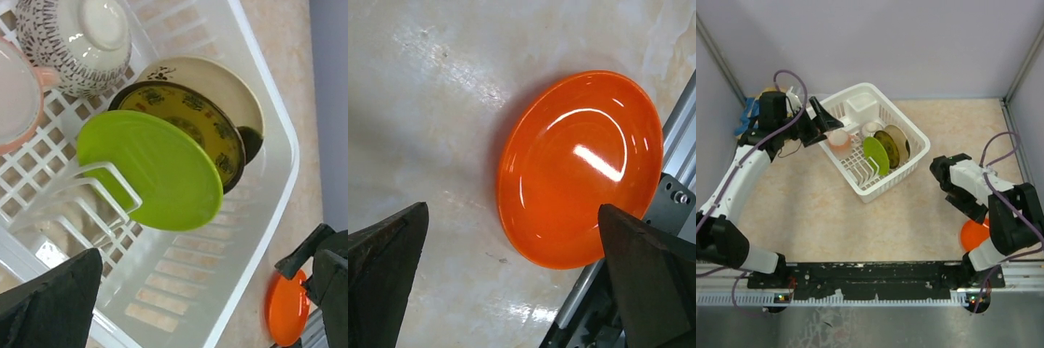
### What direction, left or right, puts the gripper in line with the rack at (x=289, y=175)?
Right, judging by the image.

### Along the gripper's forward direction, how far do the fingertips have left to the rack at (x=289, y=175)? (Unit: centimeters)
23.0 centimetres forward.

